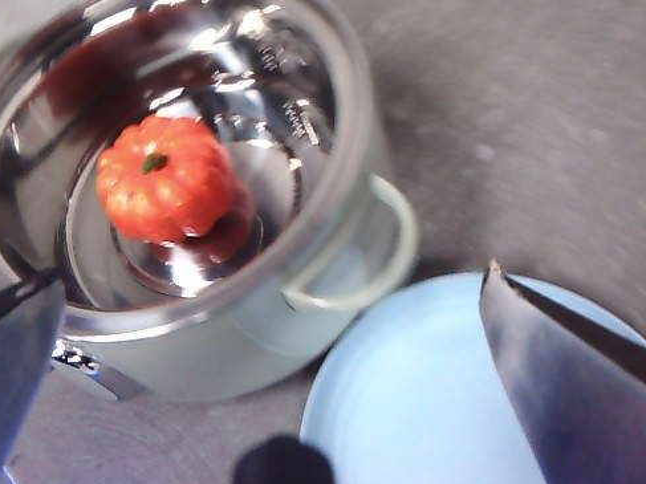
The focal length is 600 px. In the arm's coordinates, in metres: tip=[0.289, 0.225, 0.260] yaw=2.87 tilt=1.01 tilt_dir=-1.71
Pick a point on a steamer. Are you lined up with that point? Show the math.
Steamer: pixel (238, 349)
Where the gripper would land, going straight down: (355, 471)
Error right in the image: about -0.047 m
Error up in the image: about 0.039 m
Image right, in the arm's axes = (cos(yaw), sin(yaw)) = (cos(2.87), sin(2.87)) = (-0.963, 0.268)
Image up, in the arm's axes = (-sin(yaw), cos(yaw)) = (-0.268, -0.963)
Move = error right * image right + error up * image up = -0.047 * (-0.963, 0.268) + 0.039 * (-0.268, -0.963) = (0.035, -0.050) m
New position = tip + move = (0.289, 0.225) + (0.035, -0.050) = (0.324, 0.175) m
Length of the move = sqrt(0.035^2 + (-0.050)^2) = 0.061 m
Lined up (within 0.02 m)? 0.061 >= 0.02, so no
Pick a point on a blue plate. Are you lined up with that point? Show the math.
Blue plate: pixel (423, 395)
Where the gripper would land, going straight down: (355, 471)
Error right in the image: about 0.041 m
Error up in the image: about 0.036 m
Image right, in the arm's axes = (cos(yaw), sin(yaw)) = (cos(2.87), sin(2.87)) = (-0.963, 0.268)
Image up, in the arm's axes = (-sin(yaw), cos(yaw)) = (-0.268, -0.963)
Move = error right * image right + error up * image up = 0.041 * (-0.963, 0.268) + 0.036 * (-0.268, -0.963) = (-0.049, -0.024) m
New position = tip + move = (0.289, 0.225) + (-0.049, -0.024) = (0.240, 0.201) m
Length of the move = sqrt((-0.049)^2 + (-0.024)^2) = 0.055 m
Lined up (within 0.02 m)? 0.055 >= 0.02, so no
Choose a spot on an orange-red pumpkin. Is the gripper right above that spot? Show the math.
Orange-red pumpkin: pixel (165, 177)
Where the gripper would land, going straight down: (355, 471)
Error right in the image: about -0.087 m
Error up in the image: about 0.130 m
Image right, in the arm's axes = (cos(yaw), sin(yaw)) = (cos(2.87), sin(2.87)) = (-0.963, 0.268)
Image up, in the arm's axes = (-sin(yaw), cos(yaw)) = (-0.268, -0.963)
Move = error right * image right + error up * image up = -0.087 * (-0.963, 0.268) + 0.130 * (-0.268, -0.963) = (0.049, -0.149) m
New position = tip + move = (0.289, 0.225) + (0.049, -0.149) = (0.338, 0.076) m
Length of the move = sqrt(0.049^2 + (-0.149)^2) = 0.157 m
Lined up (within 0.02 m)? 0.157 >= 0.02, so no
